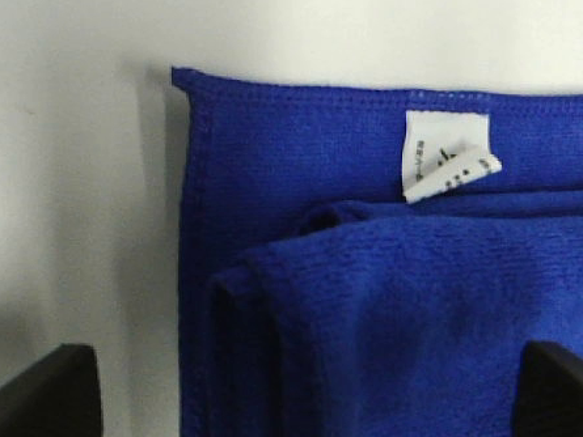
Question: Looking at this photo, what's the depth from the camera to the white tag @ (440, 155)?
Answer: 17 centimeters

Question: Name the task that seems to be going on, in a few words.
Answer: Folding or unfolding a cloth.

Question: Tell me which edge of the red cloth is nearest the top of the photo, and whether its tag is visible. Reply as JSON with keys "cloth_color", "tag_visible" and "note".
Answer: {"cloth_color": "blue", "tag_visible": true, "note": "The cloth is blue, not red; its stitched edge is nearest the top of the photo."}

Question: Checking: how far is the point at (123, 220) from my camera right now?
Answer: 15 centimeters

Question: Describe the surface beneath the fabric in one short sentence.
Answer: The fabric lies on a plain, smooth, whitish surface.

